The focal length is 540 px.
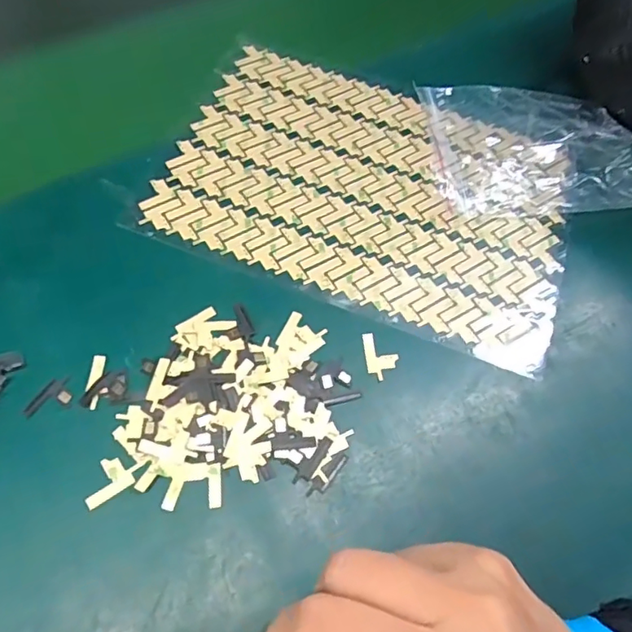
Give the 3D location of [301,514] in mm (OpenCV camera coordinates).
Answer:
(-7, 91, 249)

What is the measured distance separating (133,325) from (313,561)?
0.146 m

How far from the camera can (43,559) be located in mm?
233

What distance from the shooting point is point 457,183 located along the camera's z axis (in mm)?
339

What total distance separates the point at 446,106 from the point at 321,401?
0.227 metres

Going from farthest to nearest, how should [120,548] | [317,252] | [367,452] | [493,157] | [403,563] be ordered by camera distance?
[493,157] > [317,252] > [367,452] > [120,548] > [403,563]

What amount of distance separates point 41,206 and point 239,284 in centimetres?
12.0

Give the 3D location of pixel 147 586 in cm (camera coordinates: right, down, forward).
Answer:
(-7.2, 11.5, 23.1)

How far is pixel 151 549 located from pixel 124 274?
0.142 meters

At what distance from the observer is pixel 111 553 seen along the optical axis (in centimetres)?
23.6

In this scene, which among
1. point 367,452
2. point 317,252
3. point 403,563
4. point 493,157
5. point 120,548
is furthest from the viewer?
point 493,157

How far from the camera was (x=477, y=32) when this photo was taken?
0.513 m

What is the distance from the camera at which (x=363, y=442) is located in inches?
10.48

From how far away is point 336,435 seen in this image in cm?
26.5

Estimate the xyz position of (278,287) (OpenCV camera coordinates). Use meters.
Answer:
(-0.021, -0.016, 0.302)

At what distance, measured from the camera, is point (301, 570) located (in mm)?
239

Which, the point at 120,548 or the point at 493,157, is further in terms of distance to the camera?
the point at 493,157

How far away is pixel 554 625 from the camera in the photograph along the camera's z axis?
6.34 inches

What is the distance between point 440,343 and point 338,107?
0.588 feet

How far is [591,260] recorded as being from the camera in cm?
32.9

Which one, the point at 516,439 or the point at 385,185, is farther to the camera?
the point at 385,185

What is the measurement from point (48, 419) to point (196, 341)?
78mm

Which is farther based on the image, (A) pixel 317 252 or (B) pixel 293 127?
(B) pixel 293 127
